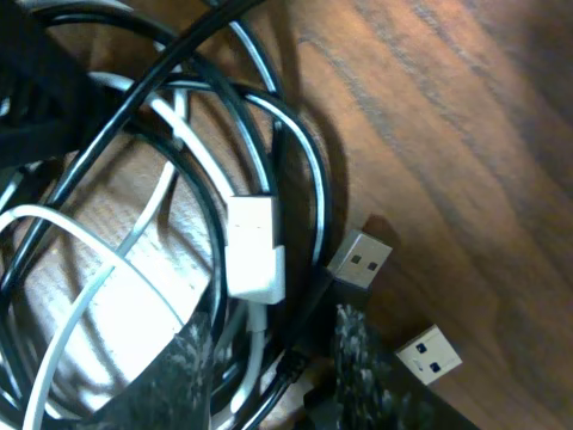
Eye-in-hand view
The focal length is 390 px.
quick q: the spot at pixel (209, 92) farther from cam than the spot at pixel (59, 109)?
Answer: Yes.
Depth of the spot at pixel (104, 197) from the viewer, in mm? Just the number.
Answer: 114
In this picture, how far from the camera is the spot at pixel (287, 37), in mm? Just the number.
Answer: 105
Need depth of the spot at pixel (74, 124) from the camera. Use mm. Just the number.
Answer: 91
